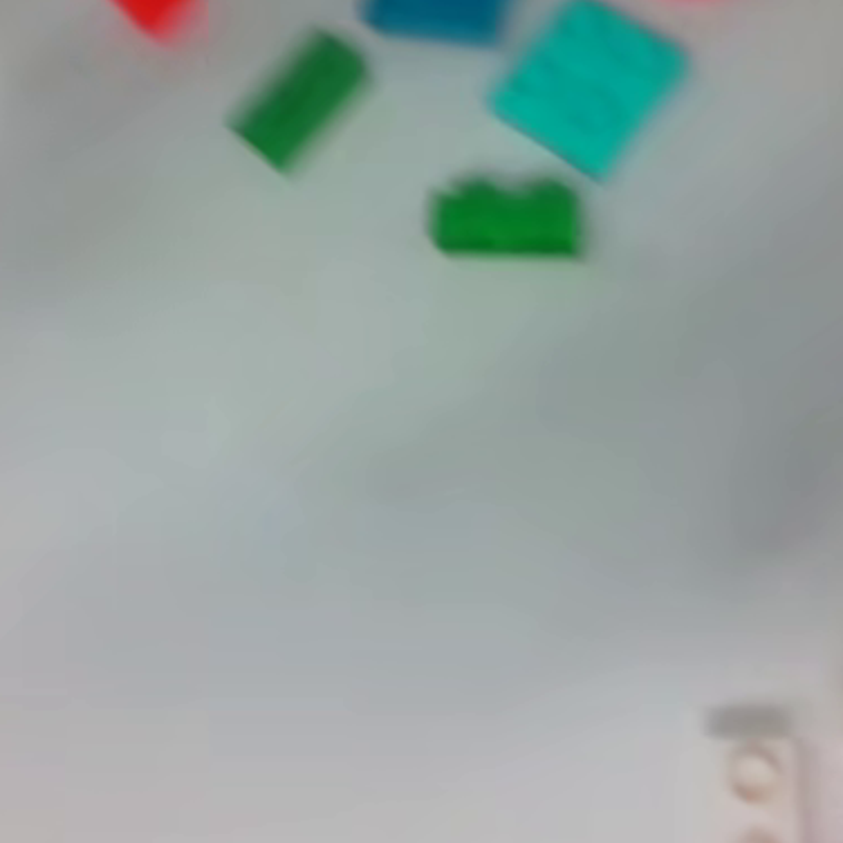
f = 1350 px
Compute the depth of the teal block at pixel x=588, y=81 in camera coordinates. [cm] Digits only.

29.1

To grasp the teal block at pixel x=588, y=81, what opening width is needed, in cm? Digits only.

3.0

